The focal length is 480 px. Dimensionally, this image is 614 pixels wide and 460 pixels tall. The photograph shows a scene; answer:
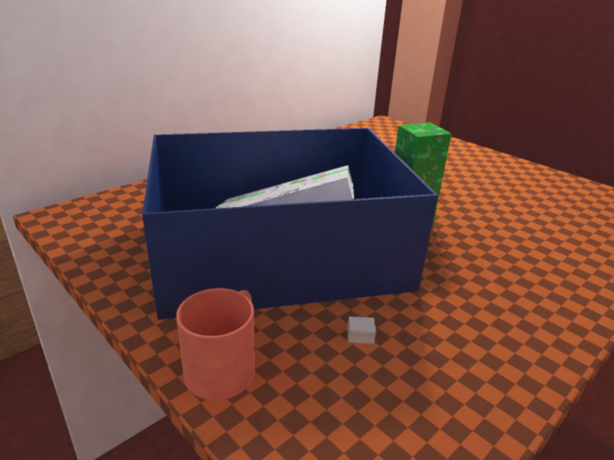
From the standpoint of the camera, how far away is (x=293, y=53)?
129.3cm

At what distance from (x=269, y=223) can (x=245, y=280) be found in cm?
9.7

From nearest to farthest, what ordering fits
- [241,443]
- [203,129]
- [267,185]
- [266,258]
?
[241,443] → [266,258] → [267,185] → [203,129]

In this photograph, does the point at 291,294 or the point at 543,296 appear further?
the point at 543,296

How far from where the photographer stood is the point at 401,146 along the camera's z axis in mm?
886

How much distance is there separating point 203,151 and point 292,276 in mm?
327

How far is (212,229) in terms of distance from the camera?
2.059 ft

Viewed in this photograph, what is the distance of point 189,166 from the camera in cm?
88.7

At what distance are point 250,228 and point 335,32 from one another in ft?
3.064

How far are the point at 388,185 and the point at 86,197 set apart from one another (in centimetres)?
62.1

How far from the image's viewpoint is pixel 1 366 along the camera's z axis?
166.1 cm

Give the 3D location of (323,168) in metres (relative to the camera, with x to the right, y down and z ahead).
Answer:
(0.033, -0.122, 0.949)

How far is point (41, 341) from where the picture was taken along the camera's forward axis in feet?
3.666

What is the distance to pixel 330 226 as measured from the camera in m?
0.666

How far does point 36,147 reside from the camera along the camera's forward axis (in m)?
0.943

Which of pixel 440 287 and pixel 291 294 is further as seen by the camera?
pixel 440 287

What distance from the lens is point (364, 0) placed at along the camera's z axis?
139.8cm

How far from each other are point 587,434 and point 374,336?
50.44 inches

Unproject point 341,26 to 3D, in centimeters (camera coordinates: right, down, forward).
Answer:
(10.0, -58.4, 137.6)

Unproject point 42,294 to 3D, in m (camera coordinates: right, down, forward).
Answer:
(-0.590, 0.143, 1.071)

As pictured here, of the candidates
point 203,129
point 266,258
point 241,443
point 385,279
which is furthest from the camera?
point 203,129

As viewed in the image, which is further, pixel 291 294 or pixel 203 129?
pixel 203 129

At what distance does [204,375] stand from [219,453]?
84 millimetres
